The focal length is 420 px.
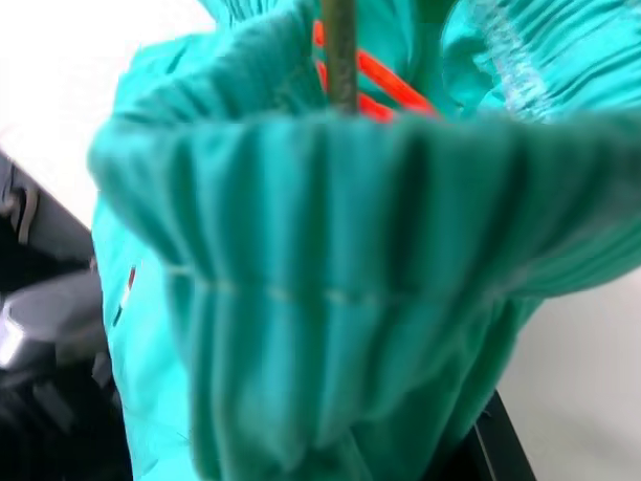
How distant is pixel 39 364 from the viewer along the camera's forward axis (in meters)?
0.370

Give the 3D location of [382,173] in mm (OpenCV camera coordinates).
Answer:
(7, -8, 47)

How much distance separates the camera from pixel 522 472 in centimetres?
6.2

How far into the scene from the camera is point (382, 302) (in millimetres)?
54

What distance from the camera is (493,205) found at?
5.1 cm

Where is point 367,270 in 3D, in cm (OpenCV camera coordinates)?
(0.6, 0.4, 5.4)

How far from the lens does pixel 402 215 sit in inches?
2.02

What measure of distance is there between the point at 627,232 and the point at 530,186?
2.6 centimetres

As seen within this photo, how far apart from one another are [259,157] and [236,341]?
0.076 feet

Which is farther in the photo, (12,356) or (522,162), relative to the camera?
(12,356)

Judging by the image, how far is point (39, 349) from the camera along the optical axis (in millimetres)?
371

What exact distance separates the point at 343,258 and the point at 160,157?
0.99 inches

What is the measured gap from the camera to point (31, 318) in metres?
0.382

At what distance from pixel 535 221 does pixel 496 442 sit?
1.45 inches

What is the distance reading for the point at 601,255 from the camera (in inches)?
2.59

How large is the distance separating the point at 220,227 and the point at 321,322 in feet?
0.058

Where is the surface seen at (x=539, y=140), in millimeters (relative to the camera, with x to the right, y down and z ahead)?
(27, -12, 50)

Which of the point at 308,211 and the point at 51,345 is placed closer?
the point at 308,211

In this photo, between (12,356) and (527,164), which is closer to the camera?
(527,164)

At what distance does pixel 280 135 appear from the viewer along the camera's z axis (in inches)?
1.73
